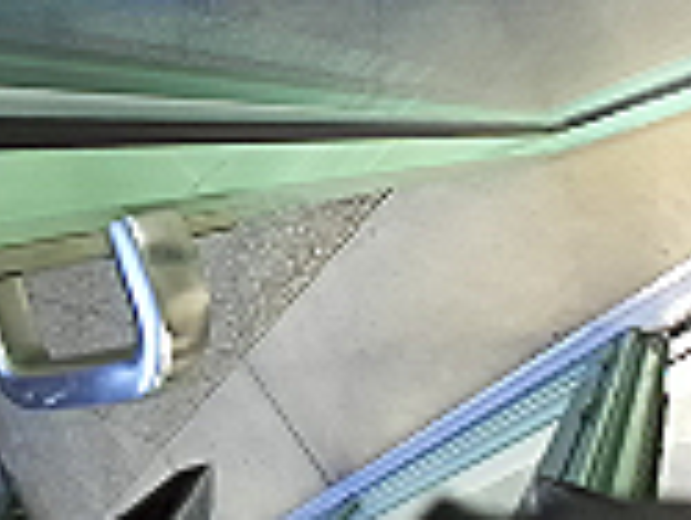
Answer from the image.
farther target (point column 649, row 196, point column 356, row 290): Point column 356, row 290.
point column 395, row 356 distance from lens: 1.36 m.
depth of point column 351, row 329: 1.43 m.
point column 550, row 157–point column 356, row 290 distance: 0.60 m.
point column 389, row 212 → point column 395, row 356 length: 0.39 m.
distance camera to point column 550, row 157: 0.99 m.
